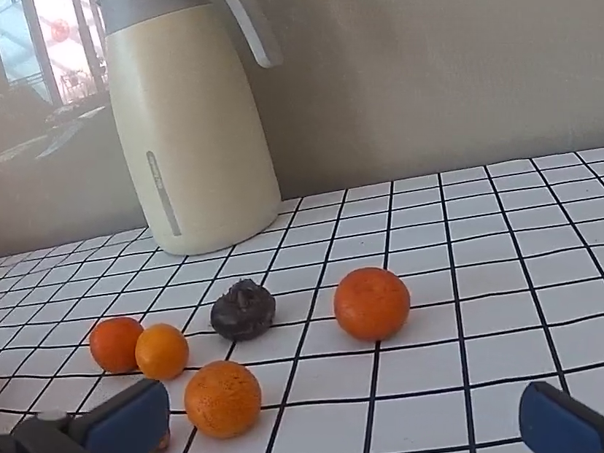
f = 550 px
The breadth of the dark fruit at pixel (x=243, y=313) is about 0.04 m.
Weighing the cream thermos jug against the dark fruit at pixel (x=243, y=313) for camera distance, the nearer is the dark fruit.
